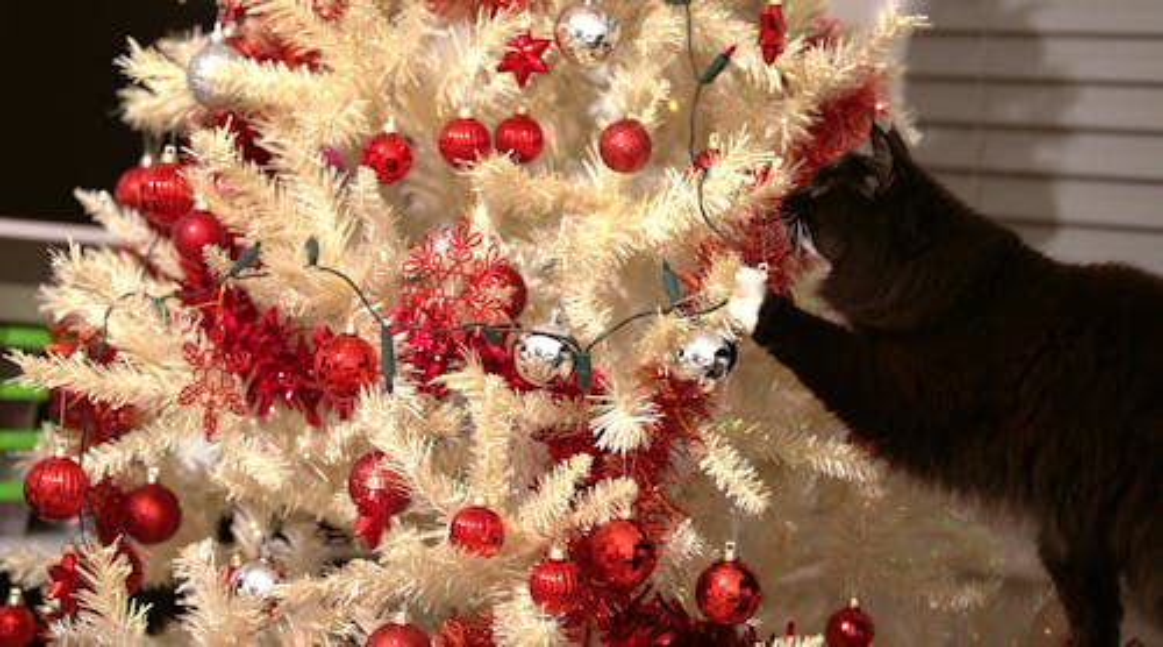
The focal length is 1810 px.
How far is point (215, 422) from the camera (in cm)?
146.5
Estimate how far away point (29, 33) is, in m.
1.907
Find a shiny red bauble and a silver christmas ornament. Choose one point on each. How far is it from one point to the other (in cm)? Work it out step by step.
Shiny red bauble: pixel (163, 192), depth ≈ 154.5 cm
Silver christmas ornament: pixel (210, 70), depth ≈ 146.8 cm
Gap across the image ≈ 10.8 cm
Depth gap = 154.5 - 146.8 = 7.7 cm
Straight-line distance = sqrt(gap across the image^2 + depth gap^2) = sqrt(10.8^2 + 7.7^2) = 13.3 cm
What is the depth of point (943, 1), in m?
1.938
